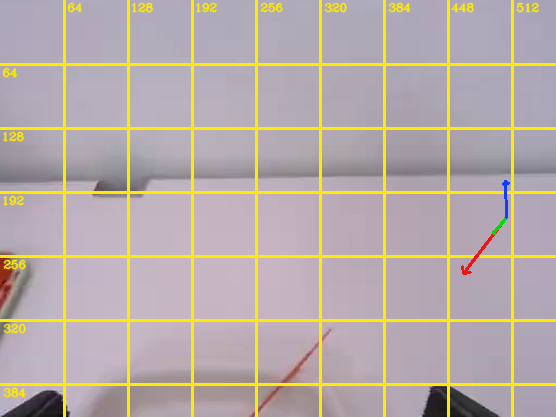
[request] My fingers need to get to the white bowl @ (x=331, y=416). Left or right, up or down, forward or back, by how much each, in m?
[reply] The displacement from the fingertips to the white bowl @ (x=331, y=416) in the end-effector frame is 0.059m right, 0.159m down and 0.150m forward.
